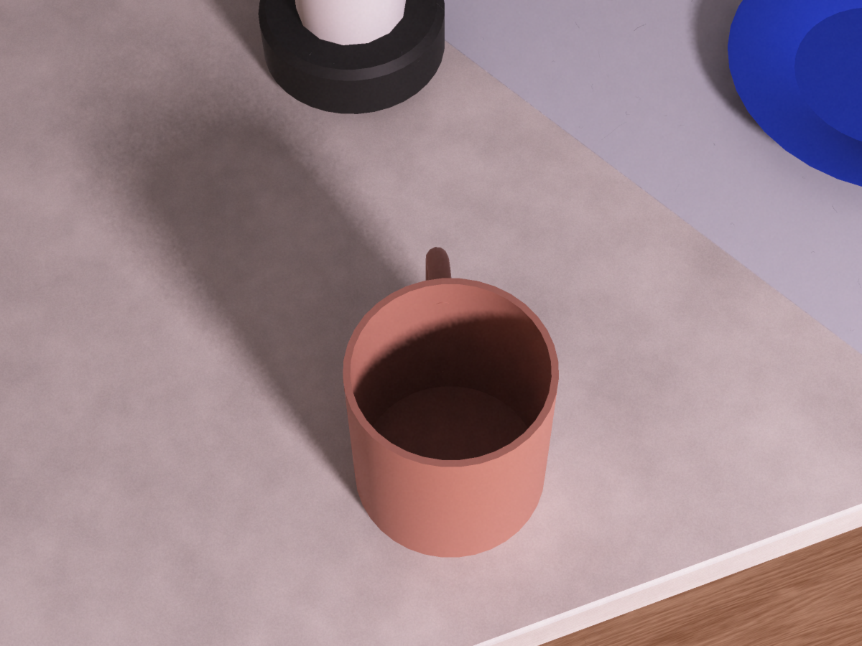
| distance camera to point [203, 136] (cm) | 77 |
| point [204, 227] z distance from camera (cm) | 74 |
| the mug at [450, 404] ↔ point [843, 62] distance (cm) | 30 |
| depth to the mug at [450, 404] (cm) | 69 |
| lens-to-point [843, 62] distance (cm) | 79 |
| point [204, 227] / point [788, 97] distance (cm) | 31 |
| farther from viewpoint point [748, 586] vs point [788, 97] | point [748, 586] |
